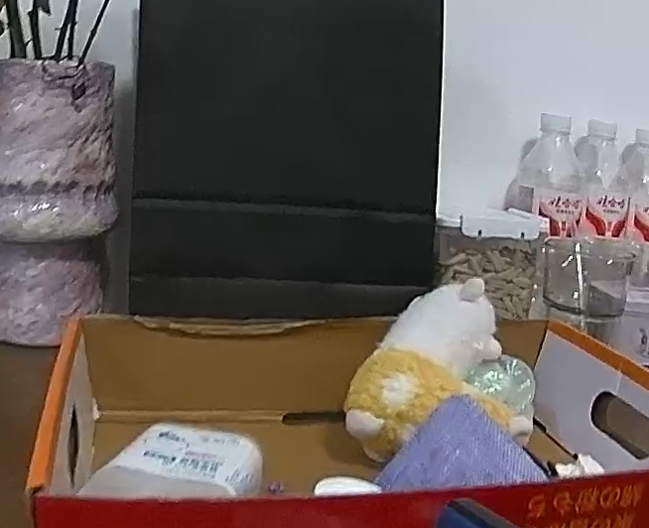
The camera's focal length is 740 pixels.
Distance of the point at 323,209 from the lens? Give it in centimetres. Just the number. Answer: 61.3
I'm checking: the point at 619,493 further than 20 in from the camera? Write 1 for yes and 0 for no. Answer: 0
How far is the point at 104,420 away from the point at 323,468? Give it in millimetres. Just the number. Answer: 142
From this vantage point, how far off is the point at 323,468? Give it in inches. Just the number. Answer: 16.4
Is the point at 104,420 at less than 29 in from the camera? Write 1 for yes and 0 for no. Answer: 1
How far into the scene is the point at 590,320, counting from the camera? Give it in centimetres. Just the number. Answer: 65.6
